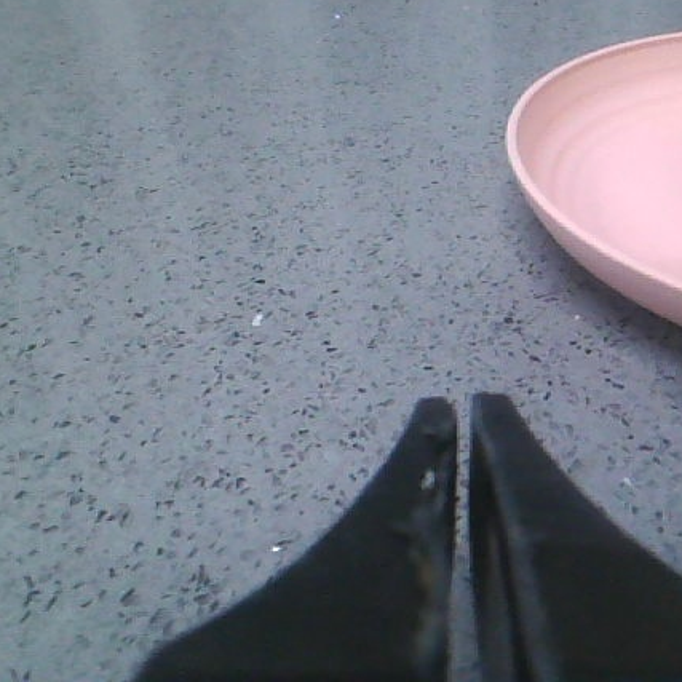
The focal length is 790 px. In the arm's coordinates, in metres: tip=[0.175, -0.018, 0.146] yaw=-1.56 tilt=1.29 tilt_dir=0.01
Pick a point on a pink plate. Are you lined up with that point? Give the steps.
Pink plate: pixel (639, 163)
Where the gripper would land, going straight down: (446, 640)
Error right in the image: about 0.068 m
Error up in the image: about 0.175 m
Image right, in the arm's axes = (cos(yaw), sin(yaw)) = (cos(-1.56), sin(-1.56)) = (0.011, -1.000)
Image up, in the arm's axes = (-sin(yaw), cos(yaw)) = (1.000, 0.011)
Move = error right * image right + error up * image up = 0.068 * (0.011, -1.000) + 0.175 * (1.000, 0.011) = (0.176, -0.066) m
Goal = tip + move = (0.175, -0.018) + (0.176, -0.066) = (0.351, -0.084) m
Length of the move = sqrt(0.176^2 + (-0.066)^2) = 0.188 m
Lined up (within 0.02 m)? 0.188 >= 0.02, so no
